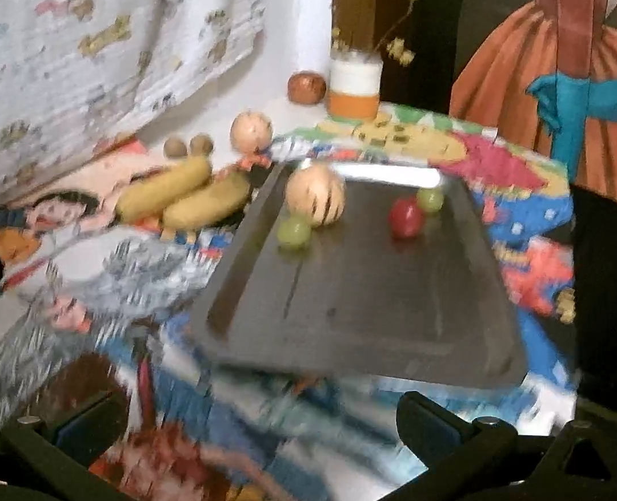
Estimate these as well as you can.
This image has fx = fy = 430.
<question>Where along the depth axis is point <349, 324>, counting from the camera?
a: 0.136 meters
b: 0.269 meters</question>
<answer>b</answer>
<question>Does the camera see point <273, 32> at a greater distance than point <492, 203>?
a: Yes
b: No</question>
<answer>a</answer>
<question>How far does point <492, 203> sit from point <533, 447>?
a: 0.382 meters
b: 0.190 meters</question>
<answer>a</answer>
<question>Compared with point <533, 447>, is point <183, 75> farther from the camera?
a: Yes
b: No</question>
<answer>a</answer>
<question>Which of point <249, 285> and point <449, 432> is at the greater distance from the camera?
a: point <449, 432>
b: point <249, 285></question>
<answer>b</answer>
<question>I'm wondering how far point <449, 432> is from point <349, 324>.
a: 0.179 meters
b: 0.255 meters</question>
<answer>a</answer>
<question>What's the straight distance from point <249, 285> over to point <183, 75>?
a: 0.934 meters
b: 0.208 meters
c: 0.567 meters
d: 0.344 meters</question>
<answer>d</answer>
